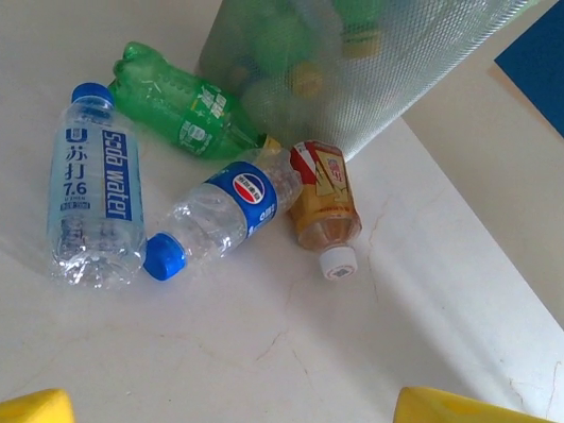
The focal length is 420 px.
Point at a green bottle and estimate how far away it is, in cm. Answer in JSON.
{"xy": [199, 117], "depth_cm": 35.0}
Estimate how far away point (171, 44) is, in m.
0.48
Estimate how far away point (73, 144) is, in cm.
26.4
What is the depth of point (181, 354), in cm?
28.3
